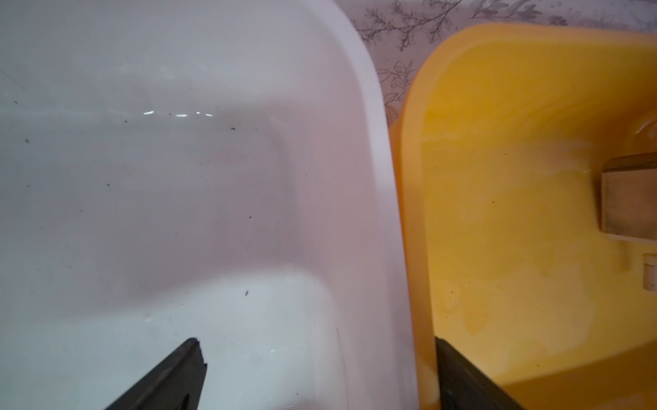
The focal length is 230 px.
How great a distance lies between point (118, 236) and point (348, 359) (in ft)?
0.437

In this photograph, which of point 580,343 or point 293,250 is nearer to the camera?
point 293,250

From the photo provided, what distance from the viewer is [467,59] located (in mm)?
101

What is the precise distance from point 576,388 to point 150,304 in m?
0.297

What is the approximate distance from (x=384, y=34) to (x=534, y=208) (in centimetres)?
16.1

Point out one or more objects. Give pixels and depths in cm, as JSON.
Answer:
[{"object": "yellow box", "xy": [499, 214], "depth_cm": 17.3}, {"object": "white box", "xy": [135, 178], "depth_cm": 12.1}]

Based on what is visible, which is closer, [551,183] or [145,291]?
[145,291]

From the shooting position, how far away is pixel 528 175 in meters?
0.181

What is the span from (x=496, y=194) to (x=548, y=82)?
2.71 inches

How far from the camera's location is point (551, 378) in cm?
17.5

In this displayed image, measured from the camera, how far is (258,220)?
0.135m

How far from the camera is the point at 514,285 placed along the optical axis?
173 mm

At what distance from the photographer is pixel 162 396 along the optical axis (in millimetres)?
68

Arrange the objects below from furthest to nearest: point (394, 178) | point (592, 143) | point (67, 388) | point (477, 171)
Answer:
point (592, 143) > point (477, 171) > point (67, 388) > point (394, 178)

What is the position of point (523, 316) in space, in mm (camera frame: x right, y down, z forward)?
(140, 75, 173)

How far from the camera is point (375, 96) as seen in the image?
82 mm

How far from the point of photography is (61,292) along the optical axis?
11.0cm

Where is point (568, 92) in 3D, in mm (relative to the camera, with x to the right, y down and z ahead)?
(137, -60, 142)
